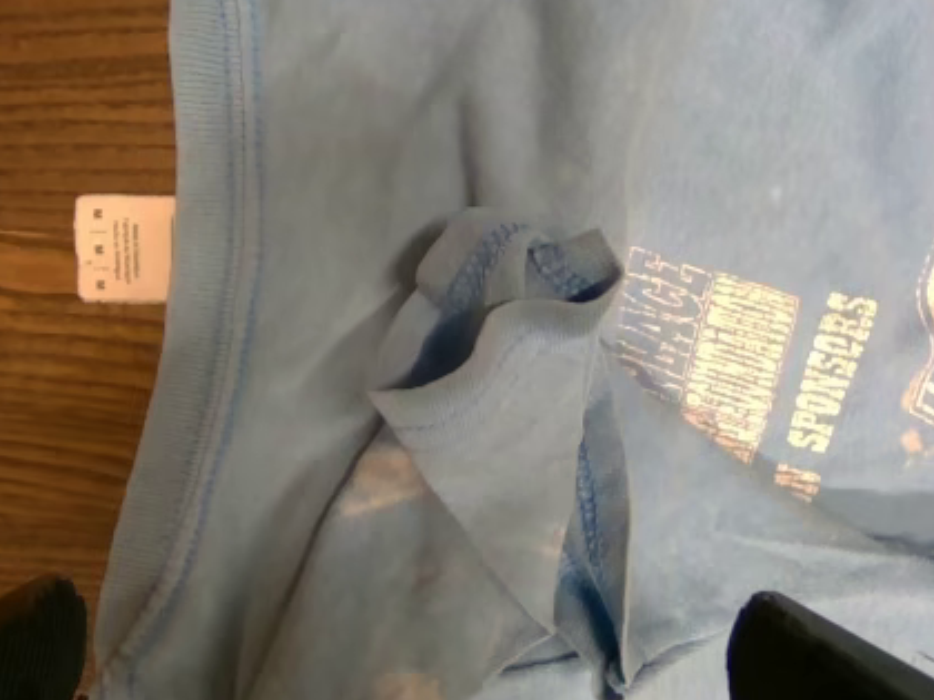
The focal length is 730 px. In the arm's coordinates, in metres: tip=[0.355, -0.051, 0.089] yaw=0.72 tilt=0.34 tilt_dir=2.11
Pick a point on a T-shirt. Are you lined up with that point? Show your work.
T-shirt: pixel (674, 385)
Where the gripper would land: (387, 452)
Gap right in the image ≈ 0.077 m
Gap up in the image ≈ 0.016 m
Image right, in the arm's axes = (cos(yaw), sin(yaw)) = (cos(0.72), sin(0.72)) = (0.752, 0.659)
Image up, in the arm's axes = (-sin(yaw), cos(yaw)) = (-0.659, 0.752)
Move = gap right · image right + gap up · image up = 0.077 · (0.752, 0.659) + 0.016 · (-0.659, 0.752) = (0.047, 0.063) m
New position = tip + move = (0.355, -0.051) + (0.047, 0.063) = (0.402, 0.012) m
Length of the move = √(0.047² + 0.063²) = 0.079 m
Lined up (within 0.02 m)? 0.079 ≥ 0.02, so no
